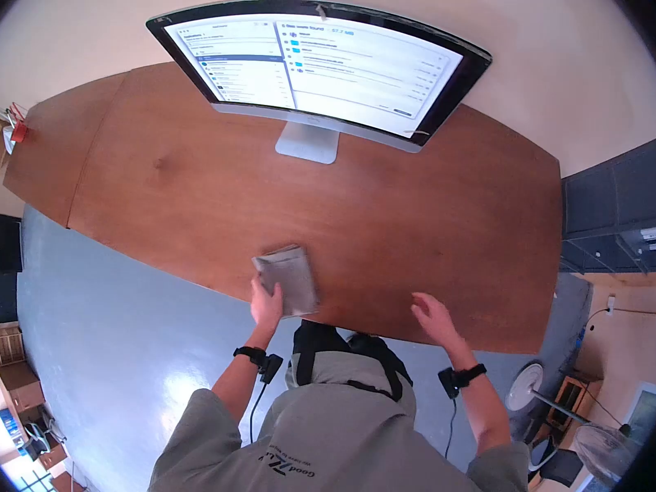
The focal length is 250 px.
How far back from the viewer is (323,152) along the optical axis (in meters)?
0.67

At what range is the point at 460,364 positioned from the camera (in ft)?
1.33

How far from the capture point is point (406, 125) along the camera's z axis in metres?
0.48

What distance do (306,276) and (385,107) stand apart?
0.43 meters

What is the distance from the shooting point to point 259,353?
46.7cm

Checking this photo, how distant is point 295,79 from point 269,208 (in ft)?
1.17

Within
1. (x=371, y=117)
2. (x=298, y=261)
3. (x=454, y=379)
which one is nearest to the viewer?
(x=454, y=379)

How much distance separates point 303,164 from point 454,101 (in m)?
0.44

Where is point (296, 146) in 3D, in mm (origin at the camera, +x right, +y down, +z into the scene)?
(-86, -283, 673)

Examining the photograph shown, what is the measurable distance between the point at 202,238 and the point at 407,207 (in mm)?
593

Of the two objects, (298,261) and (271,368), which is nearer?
(271,368)

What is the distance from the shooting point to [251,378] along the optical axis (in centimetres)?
42.8

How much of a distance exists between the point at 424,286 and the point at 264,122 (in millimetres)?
661

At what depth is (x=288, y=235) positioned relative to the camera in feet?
2.18

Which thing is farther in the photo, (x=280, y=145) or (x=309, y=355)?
(x=280, y=145)

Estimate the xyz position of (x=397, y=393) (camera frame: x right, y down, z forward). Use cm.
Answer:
(14.2, 29.3, 42.6)

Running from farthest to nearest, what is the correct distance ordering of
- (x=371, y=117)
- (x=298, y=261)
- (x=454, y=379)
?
(x=298, y=261) > (x=371, y=117) > (x=454, y=379)

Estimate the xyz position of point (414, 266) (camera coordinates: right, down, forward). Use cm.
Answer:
(23.2, 5.6, 64.8)

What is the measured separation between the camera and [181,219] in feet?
2.23

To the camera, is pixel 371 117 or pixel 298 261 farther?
pixel 298 261

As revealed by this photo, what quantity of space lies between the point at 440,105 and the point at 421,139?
0.15m

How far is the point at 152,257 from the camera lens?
2.205ft

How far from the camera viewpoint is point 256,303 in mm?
559
